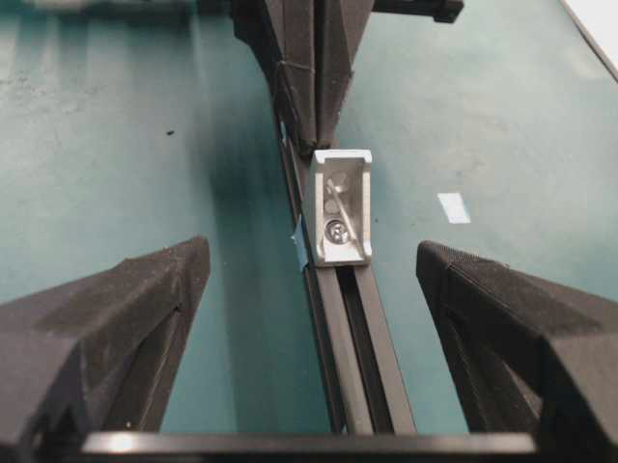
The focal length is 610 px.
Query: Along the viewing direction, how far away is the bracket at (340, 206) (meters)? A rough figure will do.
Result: about 0.21 m
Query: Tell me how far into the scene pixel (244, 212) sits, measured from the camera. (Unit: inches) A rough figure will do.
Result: about 10 in
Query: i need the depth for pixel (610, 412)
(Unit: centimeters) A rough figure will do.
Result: about 9 cm
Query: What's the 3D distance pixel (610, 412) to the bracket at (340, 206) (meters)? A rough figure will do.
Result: about 0.13 m
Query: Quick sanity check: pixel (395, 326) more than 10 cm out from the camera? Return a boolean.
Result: true
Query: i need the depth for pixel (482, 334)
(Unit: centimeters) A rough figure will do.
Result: about 12 cm
